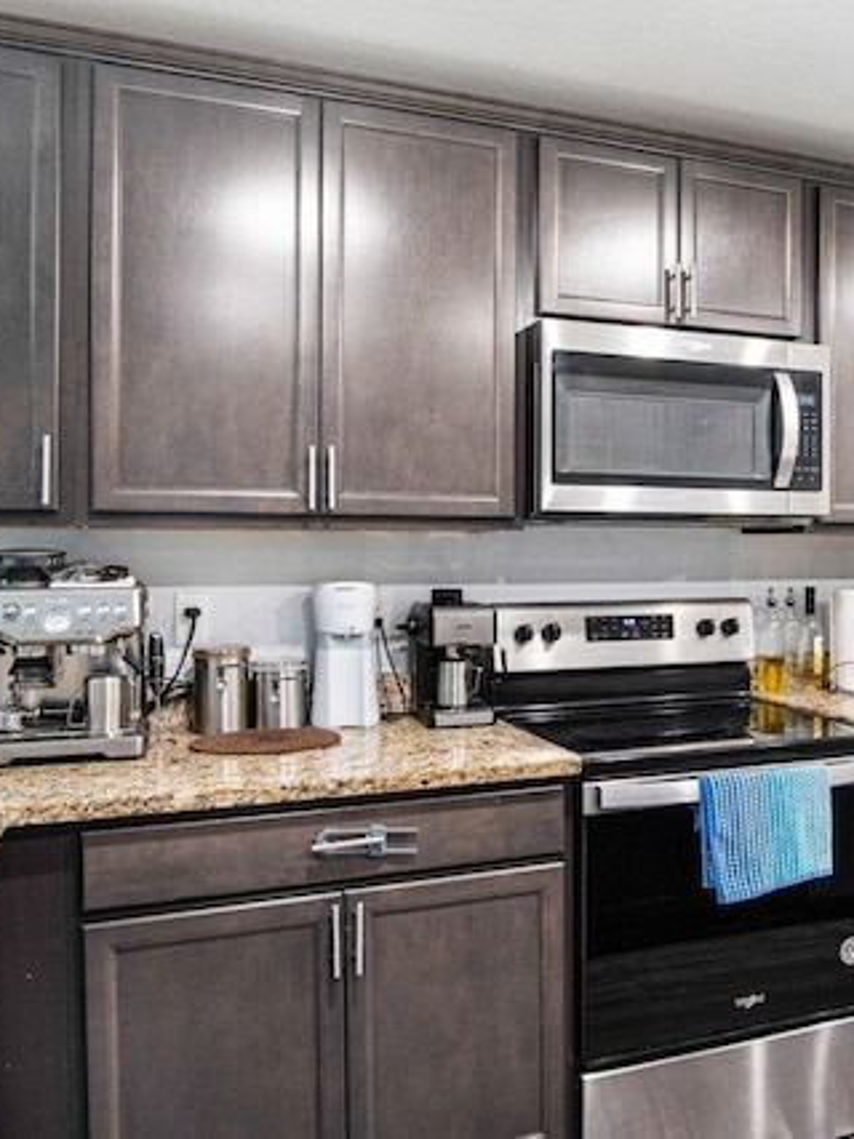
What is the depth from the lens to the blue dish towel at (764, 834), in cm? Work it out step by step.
Opposite edges: (760, 766), (760, 898)
Real size across the line of sight ≈ 27.4 cm
Size in the image = 898 - 766 = 132 px
Focal length ≈ 1020 px
Depth = focal length · real size / size in the image = 1020 · 27.4 / 132 = 211.7 cm
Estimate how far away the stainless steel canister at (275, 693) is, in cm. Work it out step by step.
Opposite edges: (278, 658), (278, 729)
Real size across the line of sight ≈ 15.7 cm
Size in the image = 729 - 658 = 71 px
Depth = focal length · real size / size in the image = 1020 · 15.7 / 71 = 225.5 cm
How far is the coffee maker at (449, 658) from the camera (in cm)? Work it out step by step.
Opposite edges: (449, 588), (449, 727)
Real size across the line of sight ≈ 32.5 cm
Size in the image = 727 - 588 = 139 px
Depth = focal length · real size / size in the image = 1020 · 32.5 / 139 = 238.5 cm
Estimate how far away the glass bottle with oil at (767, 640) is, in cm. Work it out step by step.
Opposite edges: (771, 588), (768, 694)
Real size across the line of sight ≈ 31.1 cm
Size in the image = √((771 - 768)² + (694 - 588)²) = 106 px
Depth = focal length · real size / size in the image = 1020 · 31.1 / 106 = 299.3 cm
